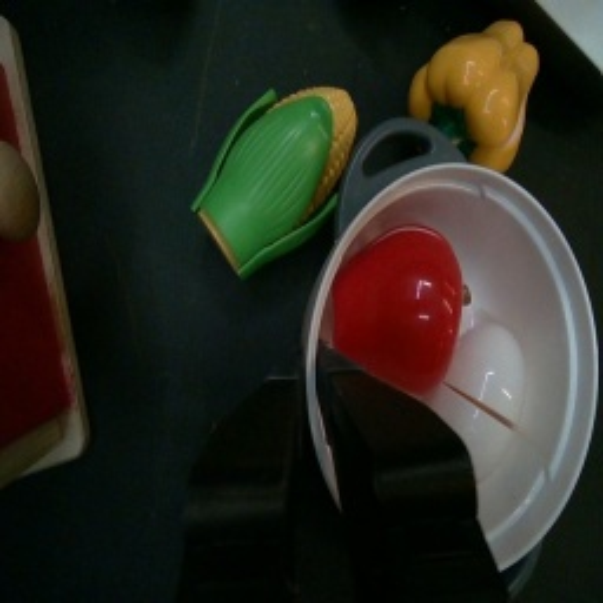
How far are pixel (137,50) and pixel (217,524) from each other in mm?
About 152 millimeters.
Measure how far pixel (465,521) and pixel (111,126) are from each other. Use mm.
Best guess: 166 millimeters.
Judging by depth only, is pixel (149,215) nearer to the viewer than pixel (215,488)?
No.
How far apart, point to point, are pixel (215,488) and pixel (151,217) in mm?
Straight line: 113 millimeters.
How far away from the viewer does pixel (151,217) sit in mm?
157 millimeters.
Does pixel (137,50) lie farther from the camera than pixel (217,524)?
Yes.
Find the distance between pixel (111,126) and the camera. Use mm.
The camera is 155 millimeters from pixel (111,126).
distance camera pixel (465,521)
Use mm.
70 millimeters, roughly.
